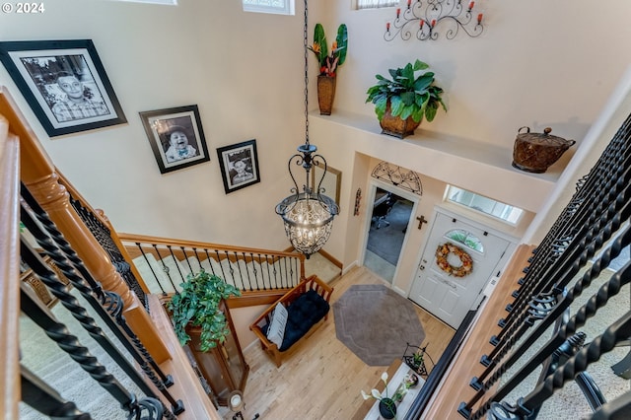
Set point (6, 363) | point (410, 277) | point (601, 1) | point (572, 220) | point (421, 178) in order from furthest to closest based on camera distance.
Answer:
point (410, 277), point (421, 178), point (601, 1), point (572, 220), point (6, 363)

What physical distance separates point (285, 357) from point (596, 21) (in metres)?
4.91

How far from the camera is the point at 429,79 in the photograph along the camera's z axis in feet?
8.82

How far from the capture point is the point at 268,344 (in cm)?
349

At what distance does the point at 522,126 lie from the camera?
264cm

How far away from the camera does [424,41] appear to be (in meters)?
2.98

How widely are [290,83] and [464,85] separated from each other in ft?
7.42

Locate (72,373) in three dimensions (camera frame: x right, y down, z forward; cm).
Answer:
(-139, 94, 146)

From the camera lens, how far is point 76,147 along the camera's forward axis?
7.77ft

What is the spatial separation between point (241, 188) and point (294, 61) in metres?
1.99

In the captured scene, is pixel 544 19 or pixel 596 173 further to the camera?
pixel 544 19

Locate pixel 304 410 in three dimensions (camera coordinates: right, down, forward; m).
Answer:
(-0.15, 2.61, 3.30)

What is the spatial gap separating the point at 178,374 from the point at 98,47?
9.01 ft

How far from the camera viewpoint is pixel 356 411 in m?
3.26

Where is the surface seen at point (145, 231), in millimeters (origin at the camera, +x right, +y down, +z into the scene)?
(-2018, 252, 3018)

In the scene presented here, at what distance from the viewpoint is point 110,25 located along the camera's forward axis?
2.25 m

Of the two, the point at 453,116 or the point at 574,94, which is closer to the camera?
the point at 574,94

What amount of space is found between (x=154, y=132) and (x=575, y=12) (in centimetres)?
404

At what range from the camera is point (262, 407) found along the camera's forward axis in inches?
132

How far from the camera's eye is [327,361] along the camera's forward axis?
3820 mm

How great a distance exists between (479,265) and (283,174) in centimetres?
328

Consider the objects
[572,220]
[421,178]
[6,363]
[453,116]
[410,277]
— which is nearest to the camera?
[6,363]
